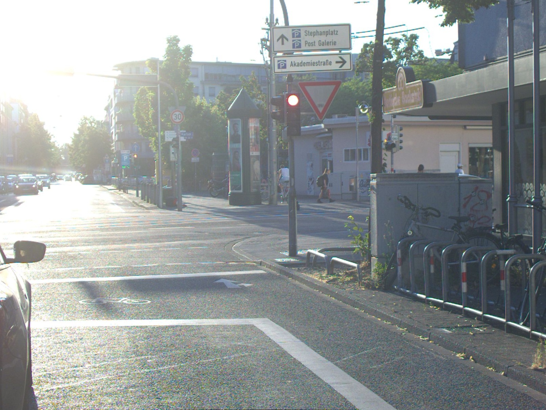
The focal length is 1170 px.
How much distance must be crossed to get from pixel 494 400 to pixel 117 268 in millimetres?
12195

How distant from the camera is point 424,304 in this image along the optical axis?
44.3 ft

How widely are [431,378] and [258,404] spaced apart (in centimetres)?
177

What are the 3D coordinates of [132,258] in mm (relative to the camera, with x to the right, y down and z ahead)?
(-2682, 1008, 22297)

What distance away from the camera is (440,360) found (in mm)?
10121

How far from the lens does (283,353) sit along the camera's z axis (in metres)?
10.3

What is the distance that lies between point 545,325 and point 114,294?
255 inches

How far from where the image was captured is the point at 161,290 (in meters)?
15.9

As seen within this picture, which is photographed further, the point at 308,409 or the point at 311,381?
the point at 311,381

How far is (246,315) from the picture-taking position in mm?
13183

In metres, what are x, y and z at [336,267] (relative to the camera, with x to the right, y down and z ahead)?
(1.06, 1.03, 19.47)

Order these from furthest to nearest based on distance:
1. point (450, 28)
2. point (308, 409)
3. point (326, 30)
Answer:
point (326, 30) → point (450, 28) → point (308, 409)

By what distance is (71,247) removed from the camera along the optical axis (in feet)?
82.4

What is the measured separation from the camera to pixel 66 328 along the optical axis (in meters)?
11.9

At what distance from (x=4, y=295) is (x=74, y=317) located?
24.9ft

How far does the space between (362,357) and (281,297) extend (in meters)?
5.07

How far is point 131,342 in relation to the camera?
1094cm

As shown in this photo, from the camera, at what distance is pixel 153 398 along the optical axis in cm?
816

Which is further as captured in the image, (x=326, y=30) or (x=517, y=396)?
(x=326, y=30)

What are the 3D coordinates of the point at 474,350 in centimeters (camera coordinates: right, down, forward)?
(176, 126, 1025)

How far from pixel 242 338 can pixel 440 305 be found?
2.88m

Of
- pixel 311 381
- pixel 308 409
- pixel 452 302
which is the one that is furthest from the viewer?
pixel 452 302
